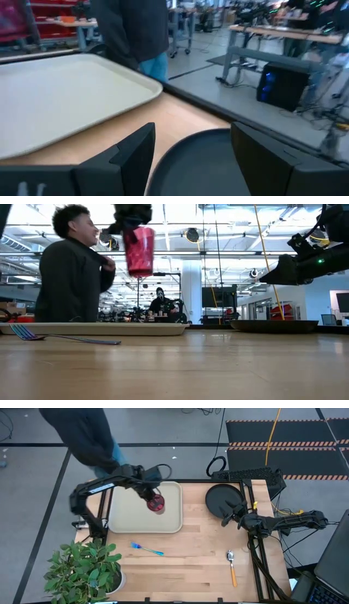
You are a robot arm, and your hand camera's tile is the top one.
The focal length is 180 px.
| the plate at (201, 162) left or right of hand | right |
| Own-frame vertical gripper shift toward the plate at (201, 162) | down |
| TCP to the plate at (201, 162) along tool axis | 10.3 cm |
